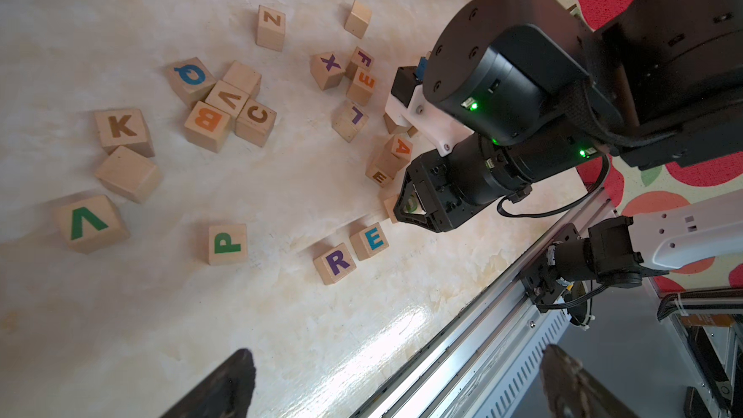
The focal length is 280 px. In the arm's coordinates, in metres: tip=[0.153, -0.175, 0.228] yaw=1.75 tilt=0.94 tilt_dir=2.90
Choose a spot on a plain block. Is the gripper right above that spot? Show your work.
Plain block: at (126, 173)
Where the gripper would land: (283, 331)
Gap right in the image ~ -0.138 m
Gap up in the image ~ 0.113 m
Image right, in the arm's axes = (cos(yaw), sin(yaw)) = (cos(1.75), sin(1.75)) = (-0.178, 0.984)
Image up, in the arm's axes = (-sin(yaw), cos(yaw)) = (-0.984, -0.178)
Move = gap right * image right + gap up * image up = -0.138 * (-0.178, 0.984) + 0.113 * (-0.984, -0.178) = (-0.087, -0.156) m
New position = tip + move = (0.153, -0.175) + (-0.087, -0.156) = (0.066, -0.331) m
Length of the move = sqrt((-0.087)**2 + (-0.156)**2) = 0.179 m
Lined up (within 0.02 m)? 0.179 >= 0.02, so no
